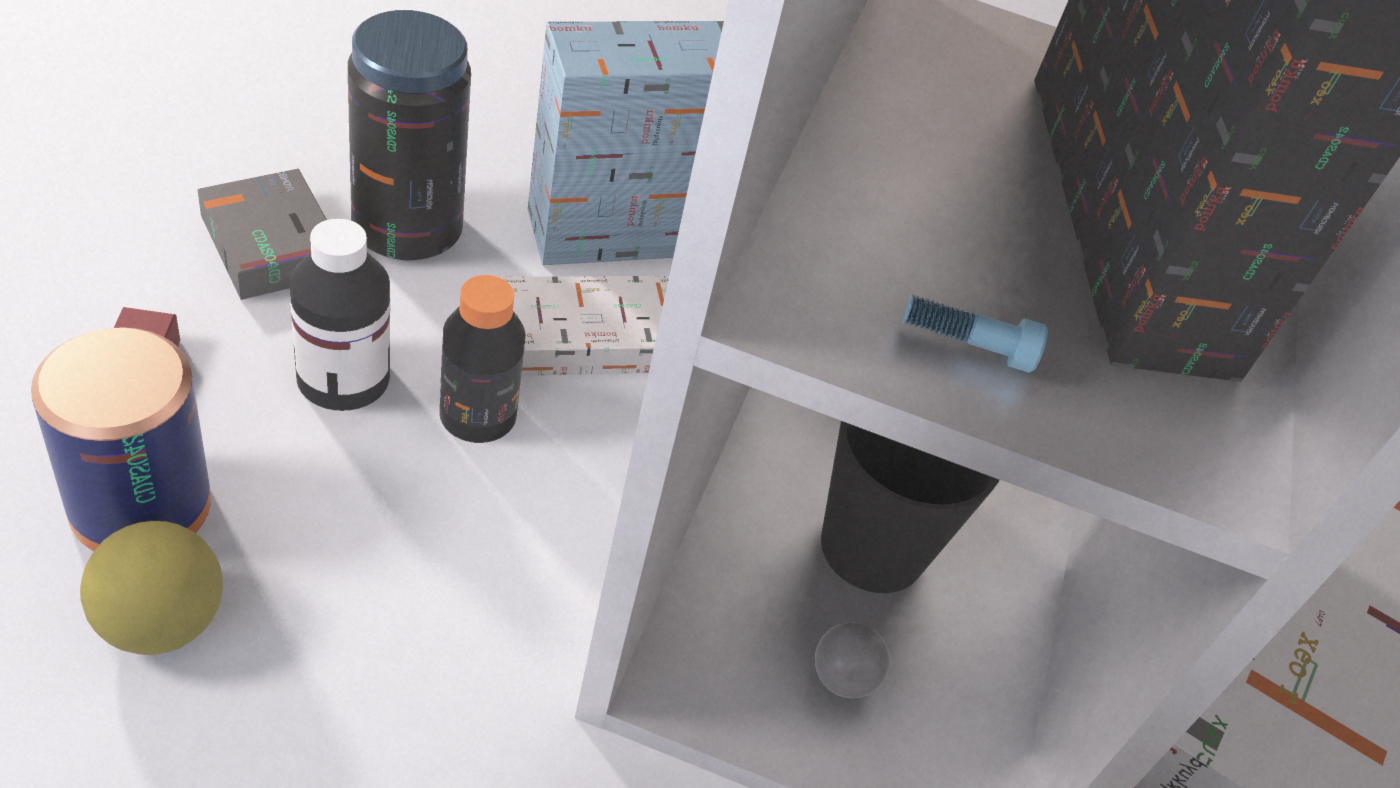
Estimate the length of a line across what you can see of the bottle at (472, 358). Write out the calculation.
Actual size ≈ 4.5 cm
Opposite edges: (442, 357), (522, 360)
Apparent size = √((522 - 442)² + (360 - 357)²) = 80 px
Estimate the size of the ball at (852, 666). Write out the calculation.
Actual size ≈ 3.9 cm
Opposite edges: (852, 622), (852, 697)
Apparent size = 697 - 622 = 75 px
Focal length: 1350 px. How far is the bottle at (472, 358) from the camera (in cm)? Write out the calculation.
Depth = focal length · actual size / apparent size = 1350 · 4.5 / 80 = 75.9 cm
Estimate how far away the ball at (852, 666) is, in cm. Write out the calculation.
Depth = focal length · actual size / apparent size = 1350 · 3.9 / 75 = 70.2 cm
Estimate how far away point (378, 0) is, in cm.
110.1
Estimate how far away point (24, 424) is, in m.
0.771
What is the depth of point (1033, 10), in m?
1.271
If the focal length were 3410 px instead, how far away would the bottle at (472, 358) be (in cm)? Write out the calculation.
Depth = focal length · actual size / apparent size = 3410 · 4.5 / 80 = 191.8 cm
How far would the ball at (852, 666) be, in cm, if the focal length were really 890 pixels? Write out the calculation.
Depth = focal length · actual size / apparent size = 890 · 3.9 / 75 = 46.3 cm
